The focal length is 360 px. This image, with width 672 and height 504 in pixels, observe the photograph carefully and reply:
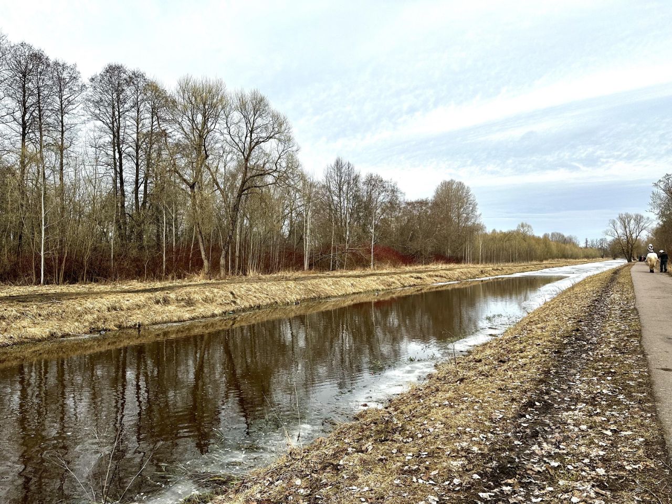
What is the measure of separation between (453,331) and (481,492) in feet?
39.2

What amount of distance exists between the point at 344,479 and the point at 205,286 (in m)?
18.4

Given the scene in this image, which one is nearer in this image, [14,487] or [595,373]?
[14,487]

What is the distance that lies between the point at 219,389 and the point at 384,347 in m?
6.02

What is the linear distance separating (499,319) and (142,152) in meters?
30.6

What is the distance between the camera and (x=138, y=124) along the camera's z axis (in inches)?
1209

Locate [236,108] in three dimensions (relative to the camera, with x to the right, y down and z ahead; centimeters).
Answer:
(-769, -1106, 2814)

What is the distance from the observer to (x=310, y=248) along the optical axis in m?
41.8

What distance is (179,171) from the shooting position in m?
26.0

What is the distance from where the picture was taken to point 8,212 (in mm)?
21016

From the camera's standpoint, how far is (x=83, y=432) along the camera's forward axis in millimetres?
6527

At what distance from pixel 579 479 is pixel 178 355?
10968 millimetres

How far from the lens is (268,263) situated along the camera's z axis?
36.4 metres

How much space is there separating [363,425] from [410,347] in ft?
22.6

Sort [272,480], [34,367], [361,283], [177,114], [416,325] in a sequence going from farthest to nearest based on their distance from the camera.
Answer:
[361,283] > [177,114] > [416,325] > [34,367] > [272,480]

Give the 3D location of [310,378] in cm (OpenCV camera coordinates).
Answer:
(-68, 332, 958)

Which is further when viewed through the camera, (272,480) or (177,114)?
(177,114)

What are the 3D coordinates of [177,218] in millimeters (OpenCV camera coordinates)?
(-14676, -3140, 33750)

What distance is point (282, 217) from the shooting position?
36531 mm

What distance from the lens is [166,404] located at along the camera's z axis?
786 cm

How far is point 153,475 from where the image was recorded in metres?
5.29

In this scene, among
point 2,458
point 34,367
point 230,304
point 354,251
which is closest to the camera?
point 2,458

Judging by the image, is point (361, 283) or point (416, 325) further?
point (361, 283)
